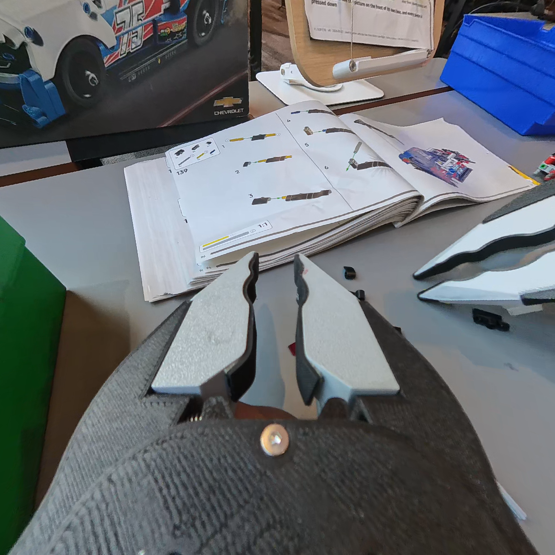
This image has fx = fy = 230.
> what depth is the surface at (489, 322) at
Approx. 0.197 m.
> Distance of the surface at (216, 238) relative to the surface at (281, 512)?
Approx. 0.191 m.
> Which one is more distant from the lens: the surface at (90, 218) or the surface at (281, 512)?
The surface at (90, 218).
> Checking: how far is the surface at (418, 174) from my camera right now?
Approx. 0.266 m.
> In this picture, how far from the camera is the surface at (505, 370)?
Approx. 0.181 m.
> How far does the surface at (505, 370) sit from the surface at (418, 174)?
Approx. 0.208 m.
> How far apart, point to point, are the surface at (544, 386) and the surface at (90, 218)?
Approx. 0.415 m.
